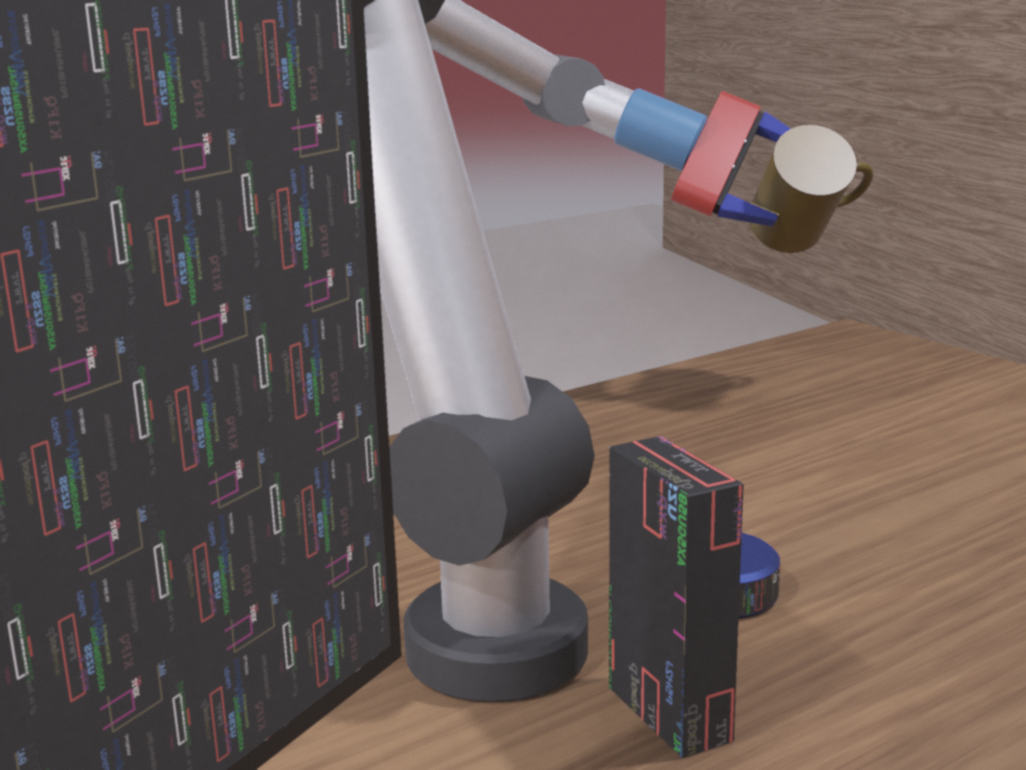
Between the mug at 806,186 and the box at 675,591, the nearer to the camera turns out to be the box.
Comparing the spot at 341,187 and the spot at 671,279, the more distant object is the spot at 671,279.
The depth of the spot at 315,374 is 20.8 inches.
The estimated distance from the spot at 47,209 to the mug at 806,186 is 35.6 inches.
The spot at 620,102 has a depth from the camera of 49.2 inches.
The spot at 47,209 is at a depth of 15.7 inches.
Ranking the spot at 32,187 and the spot at 915,316 by depth, the farther comes out as the spot at 915,316.
The box at 675,591 and the spot at 620,102 sit about 26.4 inches from each other.
